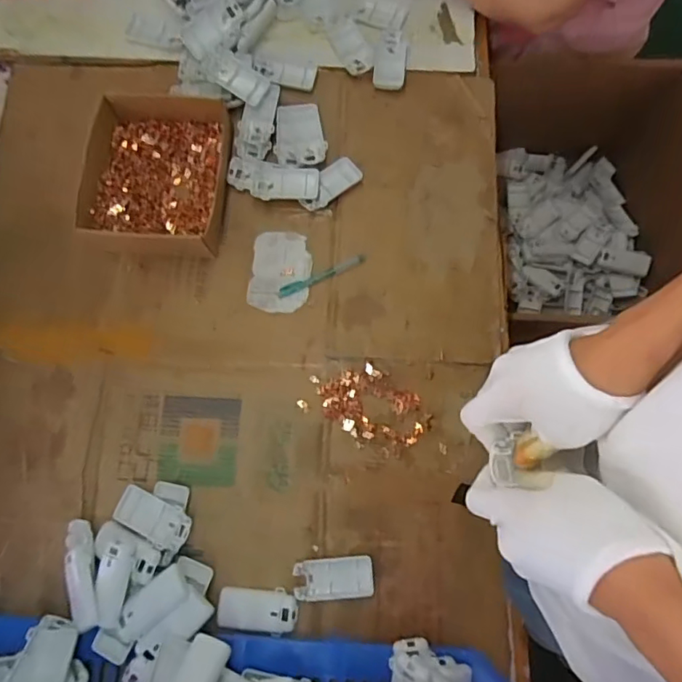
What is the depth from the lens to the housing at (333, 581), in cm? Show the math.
Opposite edges: (293, 588), (374, 582)
True size across the view ≈ 10.1 cm
Size in pixels = sqrt((374 - 293)^2 + (588 - 582)^2) = 81 px
Focal length ≈ 530 px
Distance from the camera = focal length * true size / size in pixels = 530 * 10.1 / 81 = 66.1 cm
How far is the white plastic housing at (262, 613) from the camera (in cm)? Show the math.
Opposite edges: (216, 608), (298, 612)
True size across the view ≈ 9.9 cm
Size in pixels = sqrt((298 - 216)^2 + (612 - 608)^2) = 82 px
Distance from the camera = focal length * true size / size in pixels = 530 * 9.9 / 82 = 64.0 cm
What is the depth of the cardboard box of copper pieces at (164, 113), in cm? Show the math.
Opposite edges: (154, 95), (154, 254)
True size across the view ≈ 22.5 cm
Size in pixels = 254 - 95 = 159 px
Distance from the camera = focal length * true size / size in pixels = 530 * 22.5 / 159 = 75.0 cm
